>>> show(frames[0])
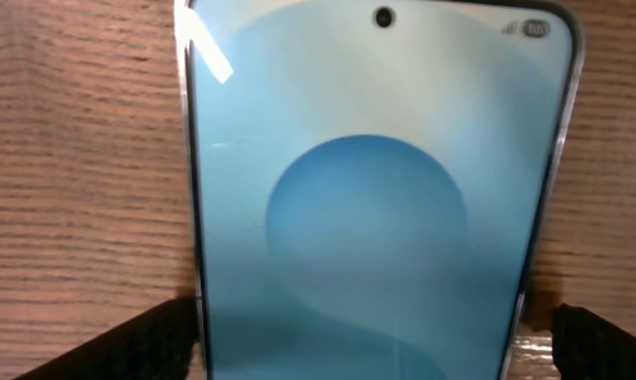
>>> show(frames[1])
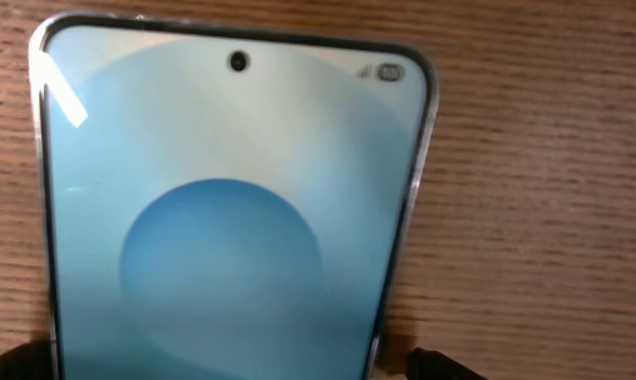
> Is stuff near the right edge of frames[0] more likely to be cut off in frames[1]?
no
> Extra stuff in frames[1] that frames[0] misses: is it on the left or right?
right
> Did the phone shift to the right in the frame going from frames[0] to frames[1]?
no
